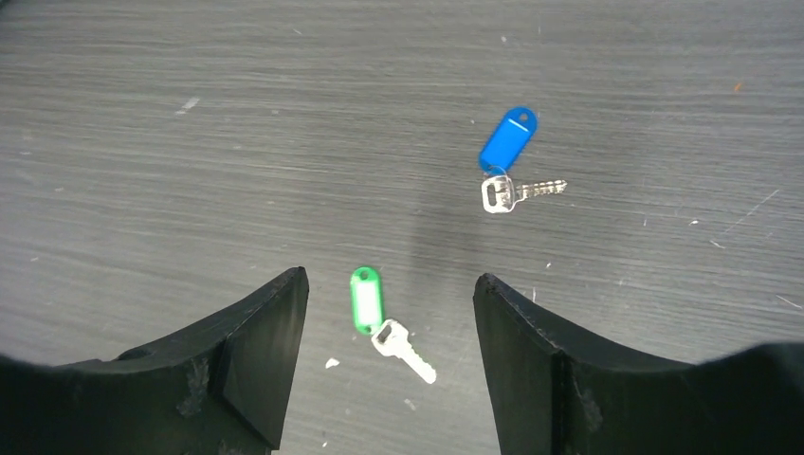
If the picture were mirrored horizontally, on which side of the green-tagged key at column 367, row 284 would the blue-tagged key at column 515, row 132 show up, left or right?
left
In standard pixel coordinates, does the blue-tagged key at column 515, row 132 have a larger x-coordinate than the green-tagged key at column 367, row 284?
yes
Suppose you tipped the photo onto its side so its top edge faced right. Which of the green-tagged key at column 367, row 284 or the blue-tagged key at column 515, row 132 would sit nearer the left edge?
the green-tagged key
